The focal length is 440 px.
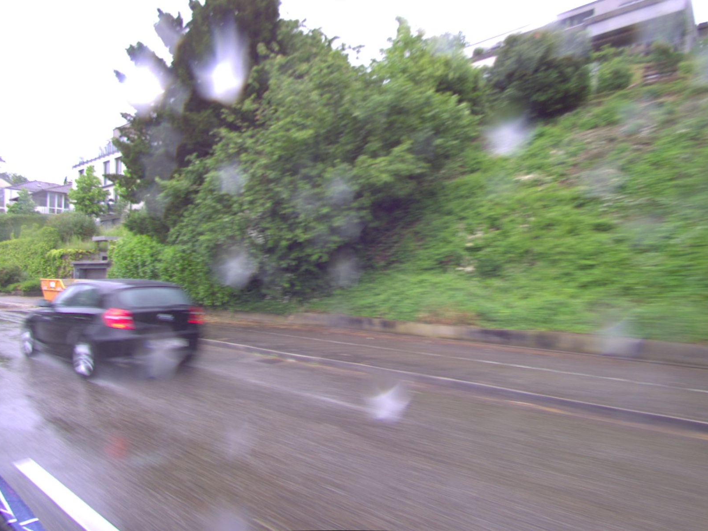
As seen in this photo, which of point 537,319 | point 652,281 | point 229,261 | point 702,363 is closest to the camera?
point 702,363

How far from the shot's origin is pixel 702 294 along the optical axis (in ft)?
27.7

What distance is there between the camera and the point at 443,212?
15302 mm

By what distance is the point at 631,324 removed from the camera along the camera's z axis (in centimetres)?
757

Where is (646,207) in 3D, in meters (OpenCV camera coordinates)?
(7.41, -1.44, 11.40)

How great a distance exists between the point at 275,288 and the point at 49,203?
58932 millimetres

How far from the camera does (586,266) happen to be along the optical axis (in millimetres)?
10340

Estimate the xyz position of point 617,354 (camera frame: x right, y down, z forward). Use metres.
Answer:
(4.39, 1.44, 7.50)

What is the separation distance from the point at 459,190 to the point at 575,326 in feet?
28.7

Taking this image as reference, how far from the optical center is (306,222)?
11299mm

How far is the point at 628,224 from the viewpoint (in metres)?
11.4

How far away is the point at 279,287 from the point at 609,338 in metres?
8.26

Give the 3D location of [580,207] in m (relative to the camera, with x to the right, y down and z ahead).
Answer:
(6.41, -1.60, 12.71)

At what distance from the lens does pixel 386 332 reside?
10.4 m

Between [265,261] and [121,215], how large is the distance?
98.7 ft

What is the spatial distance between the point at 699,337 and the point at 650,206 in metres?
5.53

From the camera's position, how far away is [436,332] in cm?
956

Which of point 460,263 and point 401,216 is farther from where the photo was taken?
point 401,216

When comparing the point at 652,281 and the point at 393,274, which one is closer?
the point at 652,281

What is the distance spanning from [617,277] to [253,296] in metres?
9.41

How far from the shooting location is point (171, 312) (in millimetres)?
5579

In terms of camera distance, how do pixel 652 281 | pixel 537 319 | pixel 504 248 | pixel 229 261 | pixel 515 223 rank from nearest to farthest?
pixel 537 319, pixel 652 281, pixel 229 261, pixel 504 248, pixel 515 223

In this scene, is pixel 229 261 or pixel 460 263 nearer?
pixel 229 261
